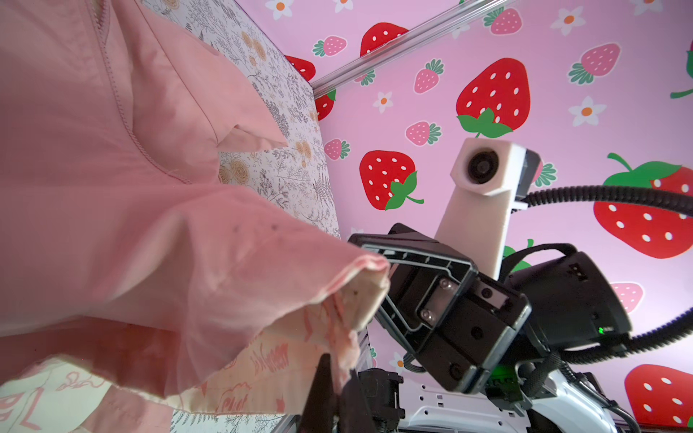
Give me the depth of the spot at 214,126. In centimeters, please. 27.4 cm
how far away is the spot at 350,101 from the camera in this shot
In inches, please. 31.0 in
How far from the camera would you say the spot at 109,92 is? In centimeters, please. 20.8 cm
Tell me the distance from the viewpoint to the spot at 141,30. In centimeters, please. 23.4 cm
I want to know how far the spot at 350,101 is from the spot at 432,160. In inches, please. 12.7 in
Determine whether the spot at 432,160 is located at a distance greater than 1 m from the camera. no
